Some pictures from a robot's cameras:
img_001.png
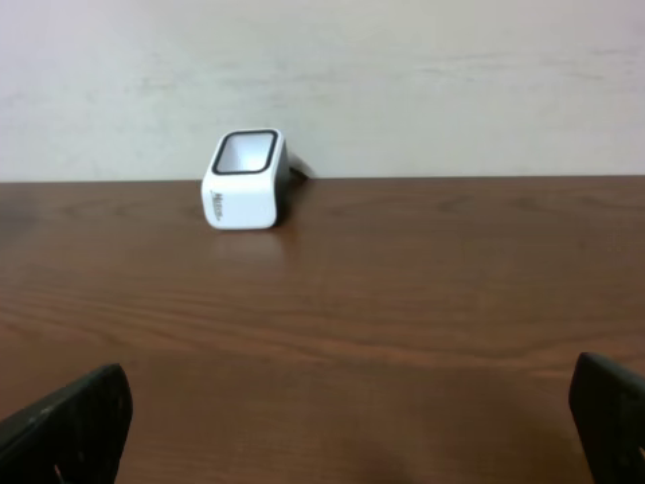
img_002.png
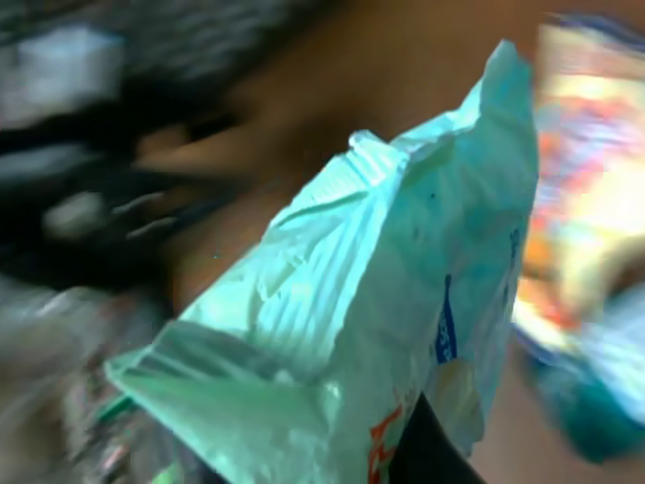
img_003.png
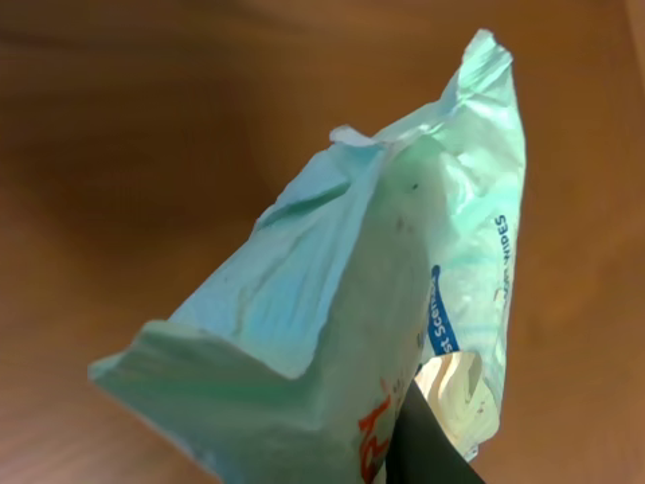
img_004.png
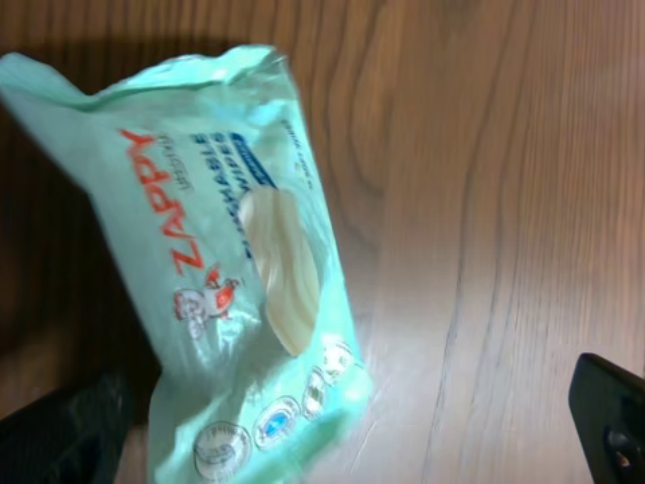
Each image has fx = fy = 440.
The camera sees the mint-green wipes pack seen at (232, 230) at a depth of 10.5 cm.
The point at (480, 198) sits 21.1 cm from the camera.
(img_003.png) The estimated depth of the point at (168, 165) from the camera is 19.6 cm.
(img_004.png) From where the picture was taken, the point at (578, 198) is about 26.0 cm away.
